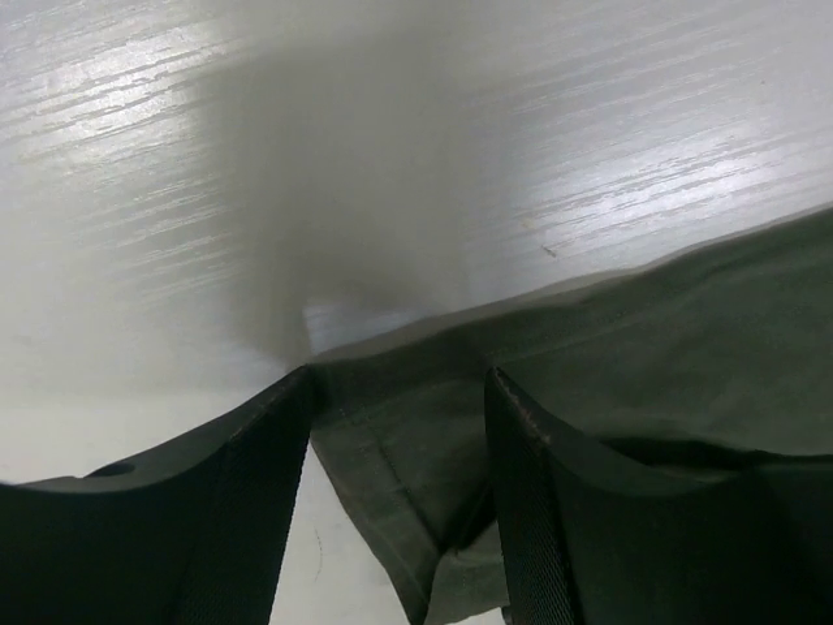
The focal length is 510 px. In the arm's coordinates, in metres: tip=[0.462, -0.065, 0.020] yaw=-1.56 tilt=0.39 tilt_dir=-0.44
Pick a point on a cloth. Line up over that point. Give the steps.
Cloth: at (704, 350)
Going straight down, the gripper lands at: (392, 358)
Gap right in the image ~ 0.102 m
Gap up in the image ~ -0.003 m
Image right, in the arm's axes = (cos(yaw), sin(yaw)) = (cos(-1.56), sin(-1.56)) = (0.011, -1.000)
Image up, in the arm's axes = (-sin(yaw), cos(yaw)) = (1.000, 0.011)
Move = gap right * image right + gap up * image up = 0.102 * (0.011, -1.000) + (-0.003) * (1.000, 0.011) = (-0.002, -0.102) m
New position = tip + move = (0.462, -0.065) + (-0.002, -0.102) = (0.460, -0.167) m
Distance to move = sqrt((-0.002)**2 + (-0.102)**2) = 0.102 m
Lined up to begin with (within 0.02 m)? 0.102 >= 0.02, so no
